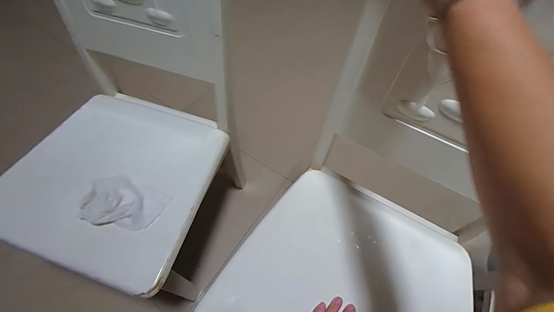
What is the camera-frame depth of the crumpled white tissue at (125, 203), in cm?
54.0
